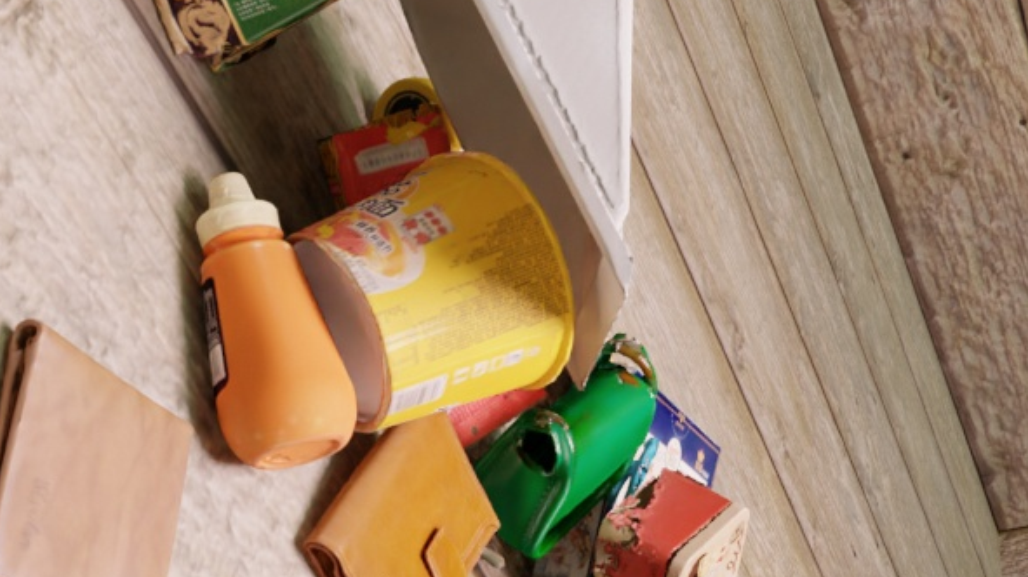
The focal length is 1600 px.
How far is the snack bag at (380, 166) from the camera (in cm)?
96.7
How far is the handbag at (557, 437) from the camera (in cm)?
100.5
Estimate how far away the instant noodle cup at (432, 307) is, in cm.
83.8
